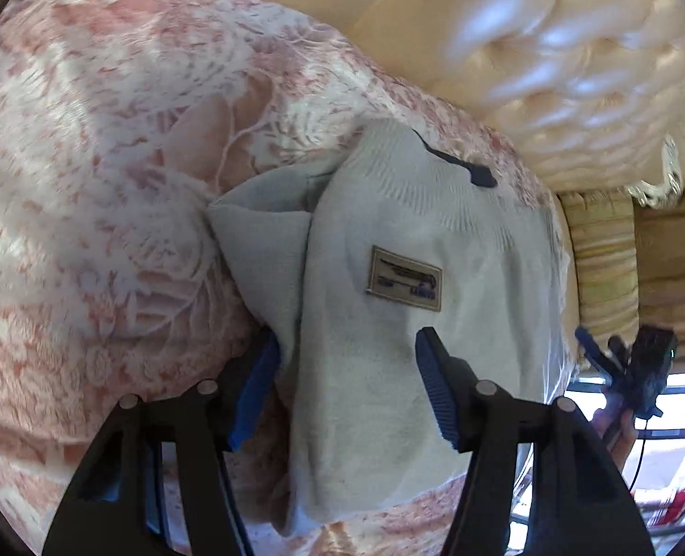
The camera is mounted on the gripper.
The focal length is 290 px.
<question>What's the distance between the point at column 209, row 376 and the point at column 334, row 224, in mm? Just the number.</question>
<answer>82</answer>
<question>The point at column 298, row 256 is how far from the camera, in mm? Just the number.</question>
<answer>112</answer>
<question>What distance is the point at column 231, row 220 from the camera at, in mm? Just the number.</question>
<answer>103</answer>
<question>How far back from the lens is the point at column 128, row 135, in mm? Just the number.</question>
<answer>83</answer>
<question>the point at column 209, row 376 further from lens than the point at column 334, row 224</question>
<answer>No.</answer>
